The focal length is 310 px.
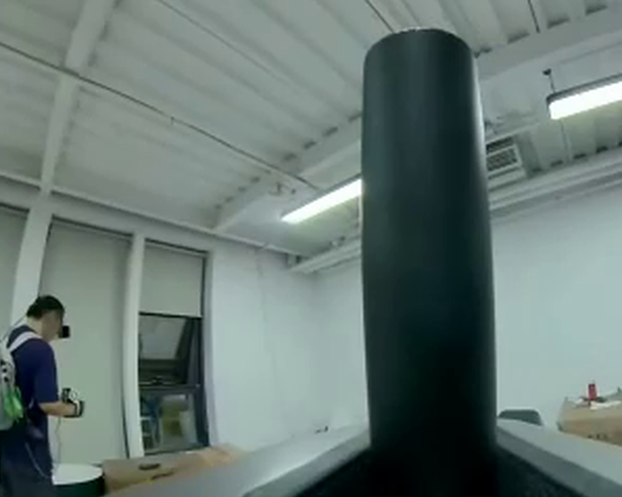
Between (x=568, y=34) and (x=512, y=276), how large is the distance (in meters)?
2.055

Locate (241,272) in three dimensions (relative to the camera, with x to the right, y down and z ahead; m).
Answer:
(-0.791, 0.265, 3.716)

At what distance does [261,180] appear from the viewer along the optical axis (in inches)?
111.29

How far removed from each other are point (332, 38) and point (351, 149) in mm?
745

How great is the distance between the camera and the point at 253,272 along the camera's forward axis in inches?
150.56

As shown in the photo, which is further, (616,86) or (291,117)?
(291,117)

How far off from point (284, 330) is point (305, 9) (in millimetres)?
3243

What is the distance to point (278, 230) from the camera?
148.31 inches

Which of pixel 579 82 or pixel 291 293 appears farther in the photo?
pixel 291 293

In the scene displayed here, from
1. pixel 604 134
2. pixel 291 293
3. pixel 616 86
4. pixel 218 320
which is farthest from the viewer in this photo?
pixel 291 293

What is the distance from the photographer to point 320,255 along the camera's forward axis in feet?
12.063

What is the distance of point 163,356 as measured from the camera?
10.000 feet

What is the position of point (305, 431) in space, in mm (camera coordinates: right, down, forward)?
(-171, 2142, 3496)

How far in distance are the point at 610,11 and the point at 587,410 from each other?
8.338ft

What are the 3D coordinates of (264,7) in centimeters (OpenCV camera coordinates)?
(-30.2, -115.6, 140.7)

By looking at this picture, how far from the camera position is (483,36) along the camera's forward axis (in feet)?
4.520

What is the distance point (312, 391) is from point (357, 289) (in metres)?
1.401

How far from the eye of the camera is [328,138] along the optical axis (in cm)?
227.8

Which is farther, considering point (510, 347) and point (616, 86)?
point (510, 347)

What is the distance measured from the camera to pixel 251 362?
11.248 ft

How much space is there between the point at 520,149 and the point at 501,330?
1680mm

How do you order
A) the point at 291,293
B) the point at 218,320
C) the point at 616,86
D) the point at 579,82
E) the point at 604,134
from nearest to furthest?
the point at 616,86
the point at 579,82
the point at 604,134
the point at 218,320
the point at 291,293

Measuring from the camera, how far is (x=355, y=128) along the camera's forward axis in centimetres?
208.8
